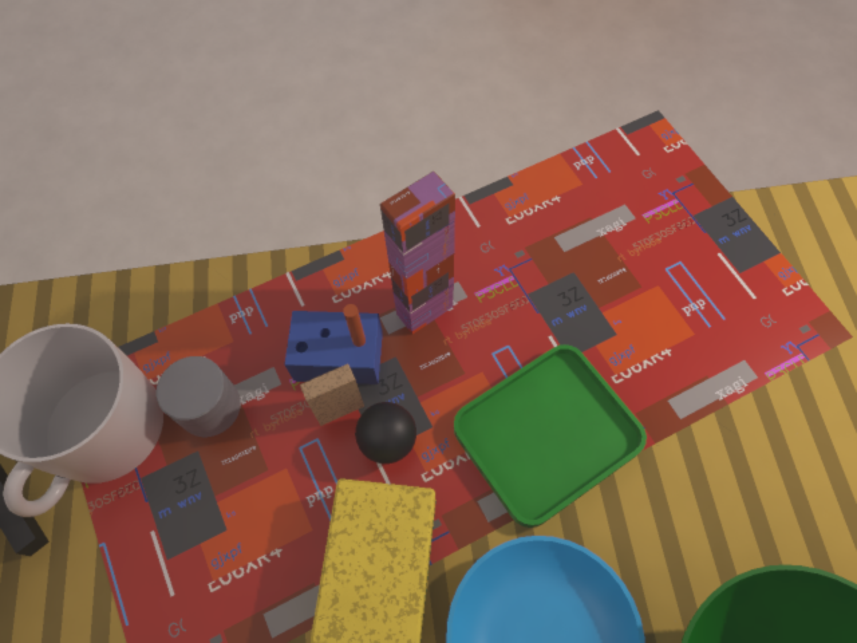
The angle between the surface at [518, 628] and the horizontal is 0 degrees.
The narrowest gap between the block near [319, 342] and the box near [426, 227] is 17 millimeters.
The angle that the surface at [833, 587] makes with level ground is 73 degrees.
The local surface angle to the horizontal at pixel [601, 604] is 36 degrees.
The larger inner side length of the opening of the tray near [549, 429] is 106 millimeters.
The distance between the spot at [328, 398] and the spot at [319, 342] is 49 millimeters.
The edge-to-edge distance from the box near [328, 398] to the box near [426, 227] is 62 millimeters.
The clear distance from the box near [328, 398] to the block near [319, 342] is 7 millimeters.
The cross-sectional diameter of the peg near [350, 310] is 10 millimeters.
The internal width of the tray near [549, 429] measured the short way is 90 millimeters.
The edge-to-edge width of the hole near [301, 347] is 9 millimeters.
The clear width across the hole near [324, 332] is 8 millimeters.
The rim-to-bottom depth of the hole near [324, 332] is 10 millimeters.
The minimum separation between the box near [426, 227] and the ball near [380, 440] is 65 millimeters.
